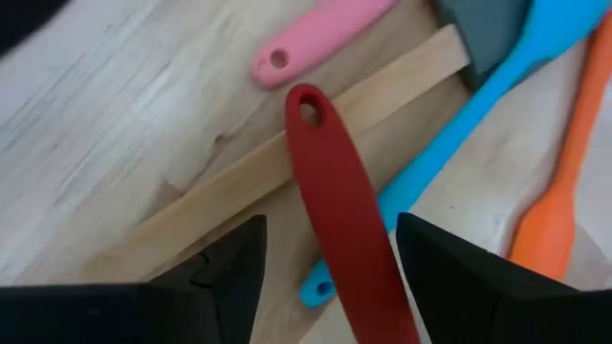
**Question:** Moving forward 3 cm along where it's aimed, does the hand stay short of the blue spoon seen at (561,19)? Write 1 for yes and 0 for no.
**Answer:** 1

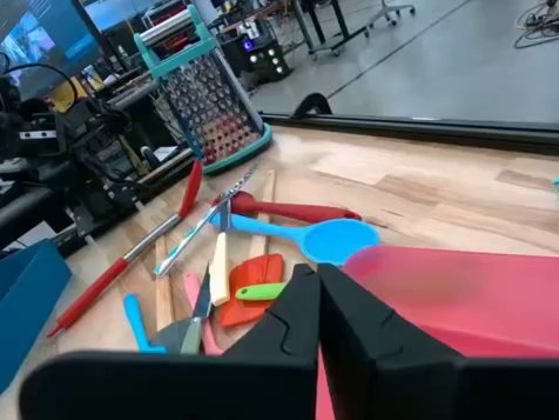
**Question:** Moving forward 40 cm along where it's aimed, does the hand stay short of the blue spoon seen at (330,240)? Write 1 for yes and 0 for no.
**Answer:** 0

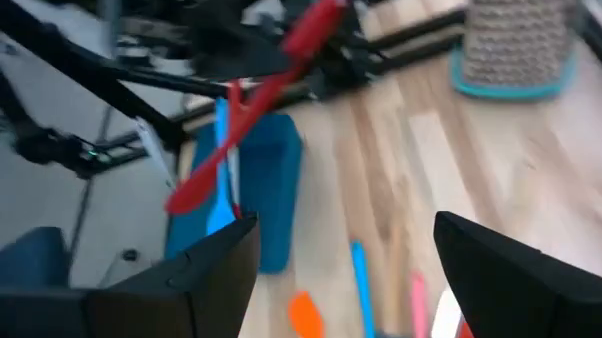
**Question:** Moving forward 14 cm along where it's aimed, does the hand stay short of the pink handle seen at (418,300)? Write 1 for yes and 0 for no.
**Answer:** 1

